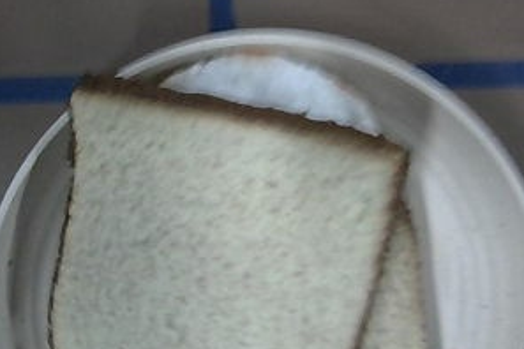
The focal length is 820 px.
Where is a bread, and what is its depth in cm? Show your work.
Location: (216, 281)
Edges: (59, 266), (364, 327)
Apparent size = sqrt((364 - 59)^2 + (327 - 266)^2) = 311 px
Physical size: about 10.1 cm
Distance = focal length * physical size / apparent size = 820 * 10.1 / 311 = 26.6 cm
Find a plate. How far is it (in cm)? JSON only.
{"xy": [486, 268], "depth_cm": 29.3}
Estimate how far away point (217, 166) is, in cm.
25.4
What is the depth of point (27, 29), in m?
0.30
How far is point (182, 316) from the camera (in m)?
0.27
